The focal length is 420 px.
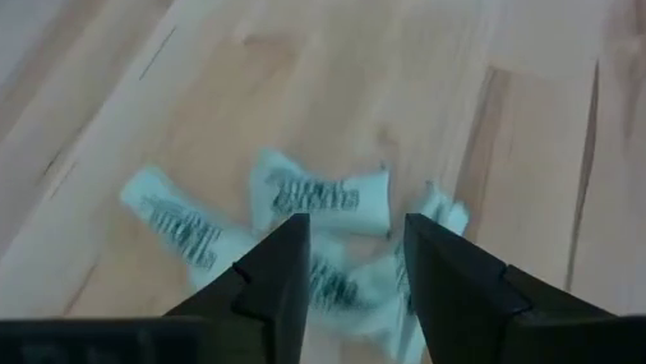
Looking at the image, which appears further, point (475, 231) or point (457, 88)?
point (457, 88)

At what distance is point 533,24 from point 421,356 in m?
0.153

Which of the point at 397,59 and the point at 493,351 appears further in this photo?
the point at 397,59

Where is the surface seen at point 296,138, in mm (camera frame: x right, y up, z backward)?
(-12, 19, -184)

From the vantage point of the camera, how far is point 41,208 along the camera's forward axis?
192mm

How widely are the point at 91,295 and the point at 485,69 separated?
0.193 m

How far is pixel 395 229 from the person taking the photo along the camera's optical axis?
160 millimetres

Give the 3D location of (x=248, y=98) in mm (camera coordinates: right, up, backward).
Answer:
(-36, 40, -198)

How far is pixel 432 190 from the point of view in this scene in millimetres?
160

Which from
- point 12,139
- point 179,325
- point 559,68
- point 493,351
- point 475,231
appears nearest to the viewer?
point 179,325

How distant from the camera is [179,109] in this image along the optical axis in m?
0.202

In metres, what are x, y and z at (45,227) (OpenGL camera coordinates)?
(-0.125, -0.021, -0.188)

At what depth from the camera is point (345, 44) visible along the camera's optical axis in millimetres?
202

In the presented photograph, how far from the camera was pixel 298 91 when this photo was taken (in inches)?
7.67

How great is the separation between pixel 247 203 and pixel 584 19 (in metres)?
0.173

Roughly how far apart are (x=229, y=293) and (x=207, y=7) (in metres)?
0.205

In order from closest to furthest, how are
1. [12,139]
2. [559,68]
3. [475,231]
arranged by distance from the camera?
1. [475,231]
2. [559,68]
3. [12,139]

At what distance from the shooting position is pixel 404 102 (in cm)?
18.3

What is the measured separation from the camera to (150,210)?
16.5 cm

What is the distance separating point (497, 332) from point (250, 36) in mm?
191

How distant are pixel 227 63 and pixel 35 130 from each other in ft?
0.345

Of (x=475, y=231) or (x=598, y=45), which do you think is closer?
(x=475, y=231)

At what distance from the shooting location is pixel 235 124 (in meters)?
0.193
